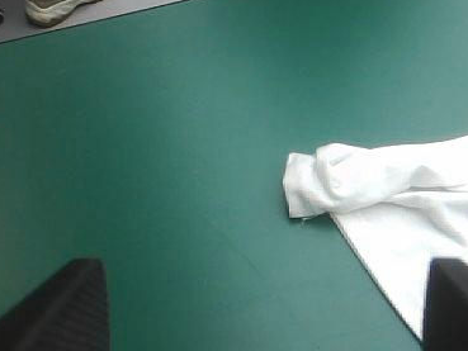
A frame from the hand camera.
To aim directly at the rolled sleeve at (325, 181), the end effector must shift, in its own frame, down.
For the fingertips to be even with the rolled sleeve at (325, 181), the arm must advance 366 millimeters.
